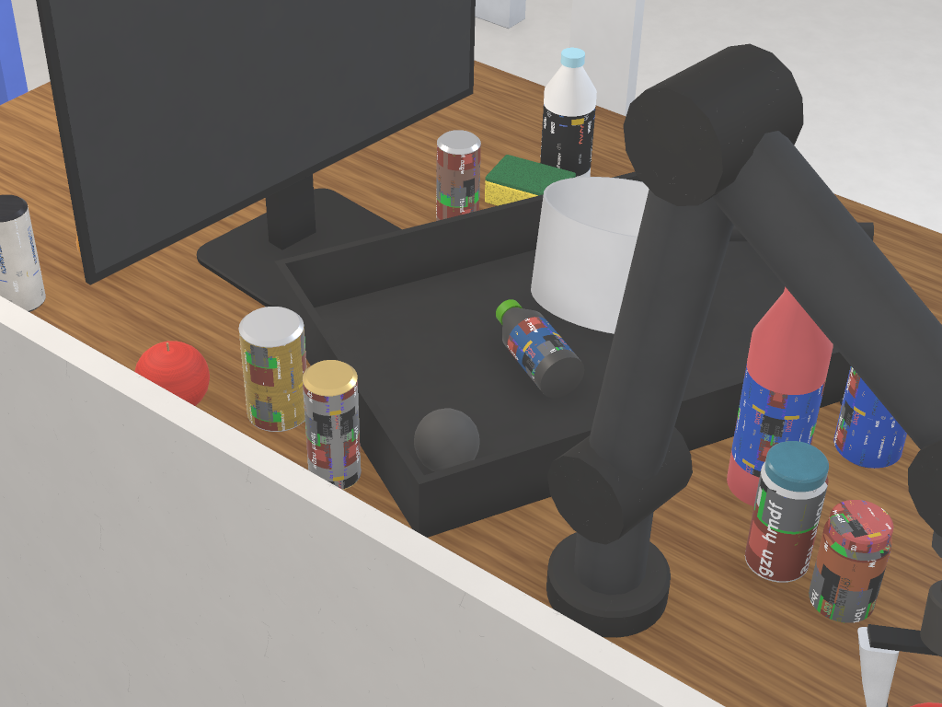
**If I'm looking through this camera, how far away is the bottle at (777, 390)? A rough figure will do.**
1.4 m

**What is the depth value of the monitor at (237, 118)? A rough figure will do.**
1.6 m

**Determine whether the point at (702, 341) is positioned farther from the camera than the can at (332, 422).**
yes

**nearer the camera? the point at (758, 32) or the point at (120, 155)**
the point at (120, 155)

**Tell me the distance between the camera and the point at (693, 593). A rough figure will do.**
1.4 m

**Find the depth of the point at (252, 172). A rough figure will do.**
1.7 m

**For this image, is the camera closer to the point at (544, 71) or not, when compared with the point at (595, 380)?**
no

